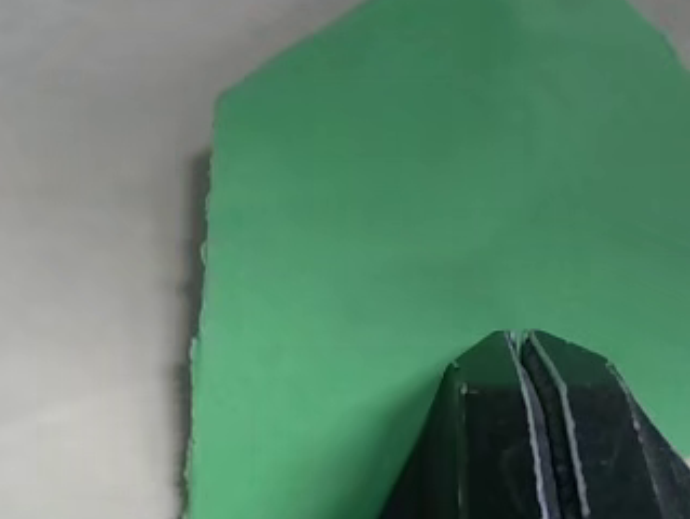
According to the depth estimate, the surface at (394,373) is 9.4 centimetres from the camera.
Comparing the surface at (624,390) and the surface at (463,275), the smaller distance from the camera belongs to the surface at (624,390).
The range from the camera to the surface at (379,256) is 10.3 centimetres.
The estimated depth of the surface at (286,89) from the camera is 12.3 centimetres.
